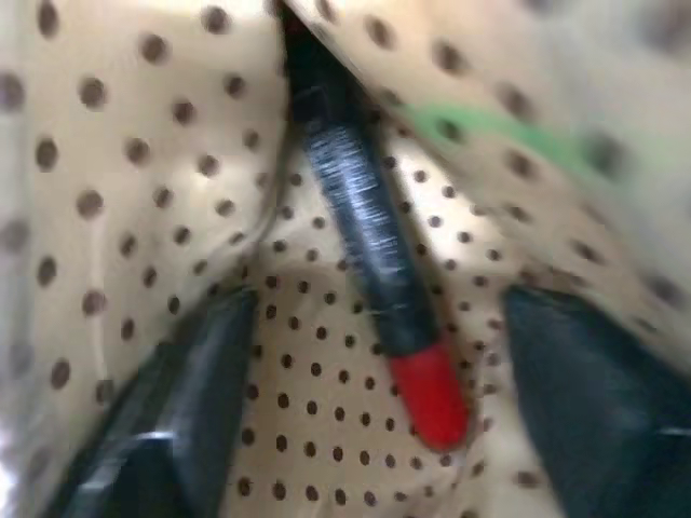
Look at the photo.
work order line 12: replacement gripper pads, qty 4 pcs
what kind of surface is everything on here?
beige material with dark dots

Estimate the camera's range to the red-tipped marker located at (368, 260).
10.5 cm

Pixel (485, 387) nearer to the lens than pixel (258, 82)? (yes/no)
No

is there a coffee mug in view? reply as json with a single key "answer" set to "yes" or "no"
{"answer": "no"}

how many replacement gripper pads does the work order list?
4 pcs

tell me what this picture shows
a dark, pen-like object with a red end lies on beige material covered in dark dots, with blurry dark gripper fingers on either side.

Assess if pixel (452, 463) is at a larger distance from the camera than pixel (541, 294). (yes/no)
Yes

